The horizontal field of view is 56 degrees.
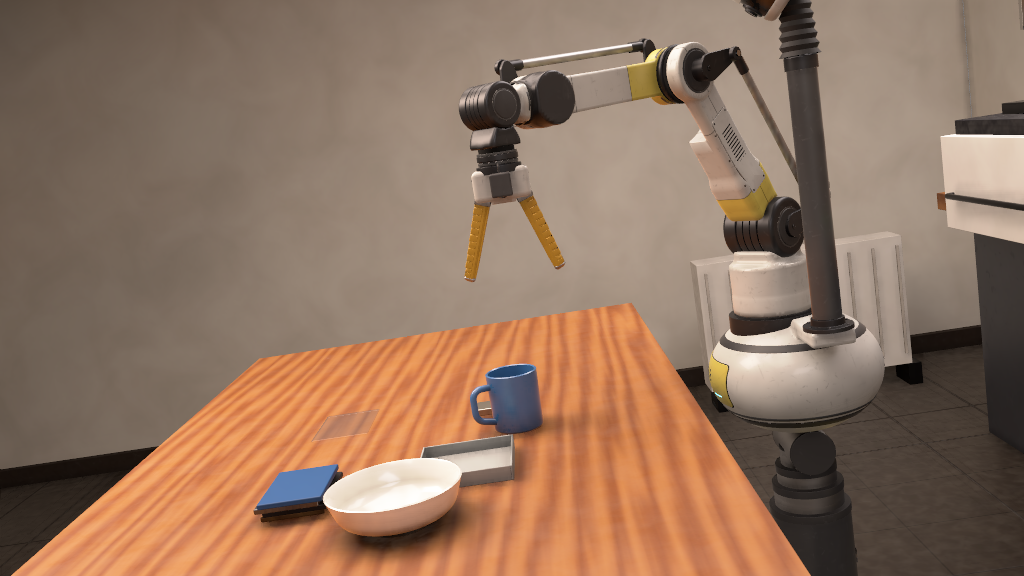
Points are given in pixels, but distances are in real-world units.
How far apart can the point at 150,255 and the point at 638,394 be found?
12.317 ft

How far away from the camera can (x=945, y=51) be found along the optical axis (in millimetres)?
4616

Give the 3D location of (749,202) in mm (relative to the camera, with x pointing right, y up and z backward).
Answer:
(448, 161, -1815)

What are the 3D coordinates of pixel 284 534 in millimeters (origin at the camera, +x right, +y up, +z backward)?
(-302, -327, -1276)

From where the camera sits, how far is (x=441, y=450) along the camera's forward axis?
148.0cm

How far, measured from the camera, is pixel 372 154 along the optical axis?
471.4cm

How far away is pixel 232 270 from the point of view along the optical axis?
4.81m

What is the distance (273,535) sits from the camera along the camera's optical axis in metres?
1.28

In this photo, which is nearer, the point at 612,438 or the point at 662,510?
the point at 662,510

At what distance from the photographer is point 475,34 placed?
4.62 m

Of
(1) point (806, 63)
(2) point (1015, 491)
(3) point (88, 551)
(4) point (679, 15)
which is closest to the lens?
(3) point (88, 551)

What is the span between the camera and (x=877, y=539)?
2.92 meters

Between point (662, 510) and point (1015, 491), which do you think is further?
point (1015, 491)

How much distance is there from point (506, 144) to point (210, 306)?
3.73 metres

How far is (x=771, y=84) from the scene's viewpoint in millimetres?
4647

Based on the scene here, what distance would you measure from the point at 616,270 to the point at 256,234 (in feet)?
5.91

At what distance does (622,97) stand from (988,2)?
3.46m

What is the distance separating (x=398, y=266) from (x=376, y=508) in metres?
3.56

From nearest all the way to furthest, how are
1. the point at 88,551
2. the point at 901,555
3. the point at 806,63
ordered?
the point at 88,551
the point at 806,63
the point at 901,555

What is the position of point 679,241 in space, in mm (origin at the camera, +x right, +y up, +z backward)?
(831, 231, -4772)

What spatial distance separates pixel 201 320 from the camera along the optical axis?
4854 millimetres

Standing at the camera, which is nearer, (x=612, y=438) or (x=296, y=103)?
(x=612, y=438)

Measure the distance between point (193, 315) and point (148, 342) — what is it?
10.80 inches
